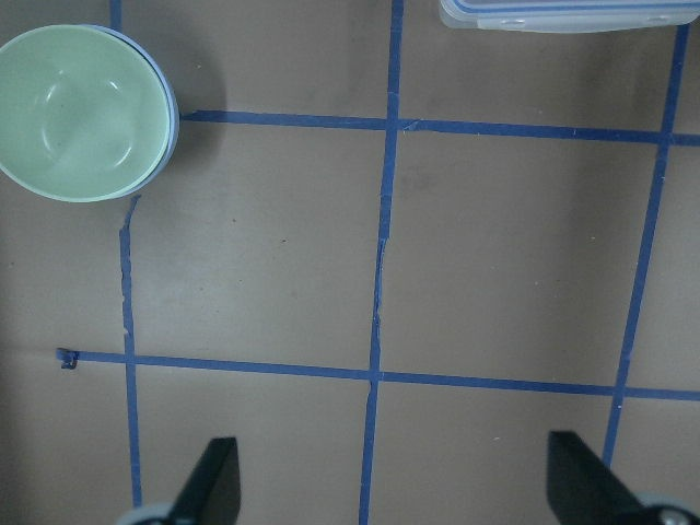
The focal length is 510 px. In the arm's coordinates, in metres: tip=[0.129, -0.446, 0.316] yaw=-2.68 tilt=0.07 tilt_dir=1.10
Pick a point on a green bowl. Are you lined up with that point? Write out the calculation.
Green bowl: at (85, 117)
Spot straight below the gripper: (384, 271)
Error right in the picture ≈ -0.262 m
Error up in the picture ≈ 0.147 m
Picture right, in the arm's axes = (cos(yaw), sin(yaw)) = (cos(-2.68), sin(-2.68)) = (-0.895, -0.445)
Picture up, in the arm's axes = (-sin(yaw), cos(yaw)) = (0.445, -0.895)
Move = error right * picture right + error up * picture up = -0.262 * (-0.895, -0.445) + 0.147 * (0.445, -0.895) = (0.300, -0.015) m
New position = tip + move = (0.129, -0.446) + (0.300, -0.015) = (0.429, -0.461) m
Distance to move = sqrt(0.300^2 + (-0.015)^2) = 0.300 m
Lined up (within 0.02 m)? 0.300 >= 0.02, so no
